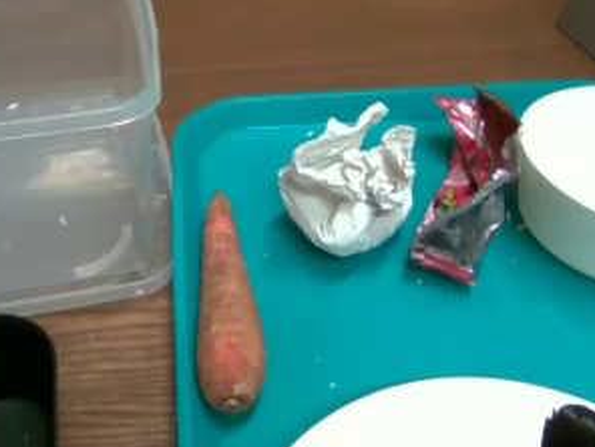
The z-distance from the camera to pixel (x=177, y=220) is 32 cm.
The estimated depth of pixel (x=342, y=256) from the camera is 32 cm.
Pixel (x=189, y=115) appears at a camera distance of 41 cm.
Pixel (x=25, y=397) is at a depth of 25 cm.
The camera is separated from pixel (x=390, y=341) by 29 cm.
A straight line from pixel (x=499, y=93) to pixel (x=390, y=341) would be 21 cm long.
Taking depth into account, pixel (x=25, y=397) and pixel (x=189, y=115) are 22 cm apart.
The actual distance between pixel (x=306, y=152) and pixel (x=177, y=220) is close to 7 cm.
